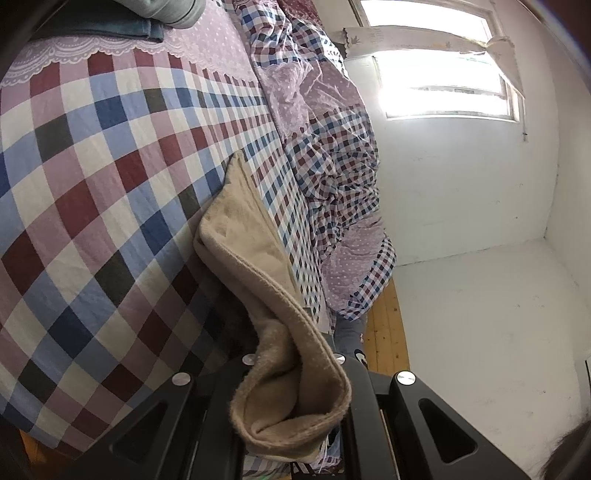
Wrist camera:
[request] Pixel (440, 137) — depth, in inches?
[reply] Roughly 42.5 inches.
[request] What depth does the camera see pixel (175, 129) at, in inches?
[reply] Roughly 6.3 inches.
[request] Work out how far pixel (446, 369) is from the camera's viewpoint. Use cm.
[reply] Roughly 98.7 centimetres.
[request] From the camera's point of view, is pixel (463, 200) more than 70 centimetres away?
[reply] Yes.
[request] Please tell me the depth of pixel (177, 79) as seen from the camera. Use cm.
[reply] Roughly 15.4 centimetres.
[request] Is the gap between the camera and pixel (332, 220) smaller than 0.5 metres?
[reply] No.
